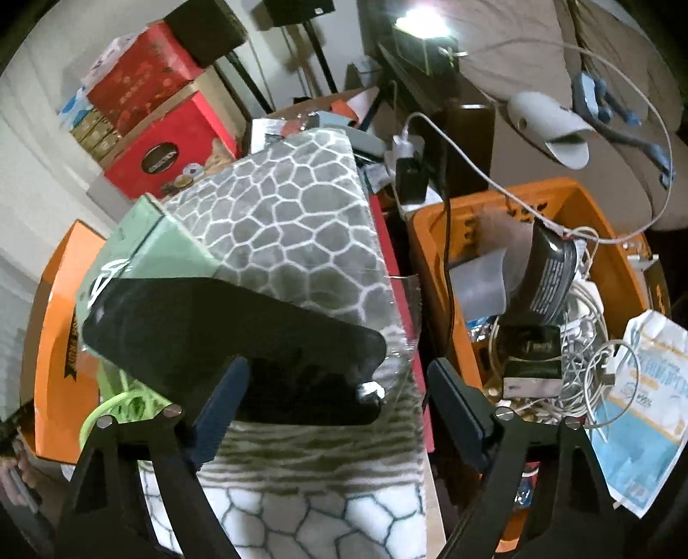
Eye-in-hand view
distance from camera to the point at (178, 378)? I need it in inches. Leave out the unit.
Answer:
4.9
distance from camera to the point at (264, 172)? I need it in inches. Leave out the unit.
Answer:
9.9
distance from camera to the point at (531, 255)? I need it in inches. Leave out the unit.
Answer:
7.4
distance from camera to the point at (229, 296)? I need it in inches. Leave out the unit.
Answer:
5.5
